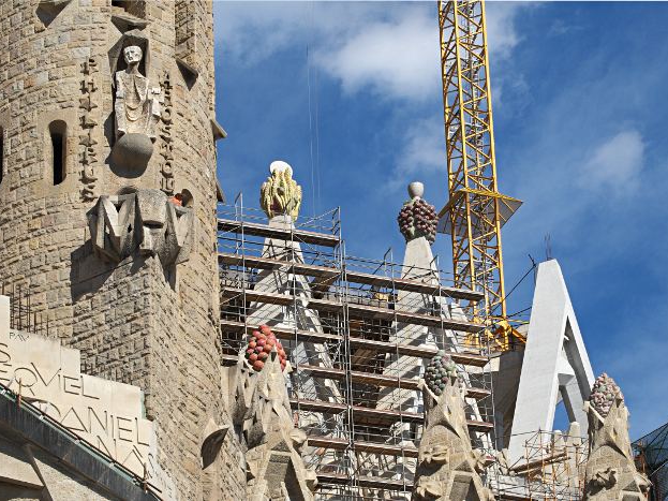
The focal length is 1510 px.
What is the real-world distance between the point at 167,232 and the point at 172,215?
0.34 m

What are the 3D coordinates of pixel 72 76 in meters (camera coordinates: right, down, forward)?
(-5.05, -3.36, 29.30)

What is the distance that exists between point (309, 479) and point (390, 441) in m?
17.2

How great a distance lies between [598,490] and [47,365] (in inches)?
842

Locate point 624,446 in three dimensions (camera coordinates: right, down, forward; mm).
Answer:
(8119, 5483, 42242)

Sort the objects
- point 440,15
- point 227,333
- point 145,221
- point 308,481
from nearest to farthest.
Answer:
point 145,221 < point 308,481 < point 227,333 < point 440,15

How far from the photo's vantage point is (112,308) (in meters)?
27.0

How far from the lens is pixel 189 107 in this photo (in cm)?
3092

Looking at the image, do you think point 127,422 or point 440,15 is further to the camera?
point 440,15

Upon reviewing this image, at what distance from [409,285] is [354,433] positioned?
21.0 ft

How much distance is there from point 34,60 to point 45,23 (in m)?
0.80

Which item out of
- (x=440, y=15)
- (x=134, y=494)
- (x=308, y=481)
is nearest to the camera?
(x=134, y=494)

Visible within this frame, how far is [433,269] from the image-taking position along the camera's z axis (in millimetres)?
53690

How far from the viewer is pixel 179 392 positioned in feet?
90.5

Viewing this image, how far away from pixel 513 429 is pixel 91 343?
31436 mm

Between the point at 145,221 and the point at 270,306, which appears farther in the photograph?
the point at 270,306

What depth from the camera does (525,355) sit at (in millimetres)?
57906

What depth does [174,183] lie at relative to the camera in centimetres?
2947

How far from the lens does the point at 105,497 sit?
73.8ft

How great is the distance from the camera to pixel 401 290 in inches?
2070

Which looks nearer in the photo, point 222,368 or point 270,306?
point 222,368

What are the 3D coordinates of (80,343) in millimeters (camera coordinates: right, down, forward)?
(-4496, 1658, 26947)

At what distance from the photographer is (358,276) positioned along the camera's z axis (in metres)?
51.2
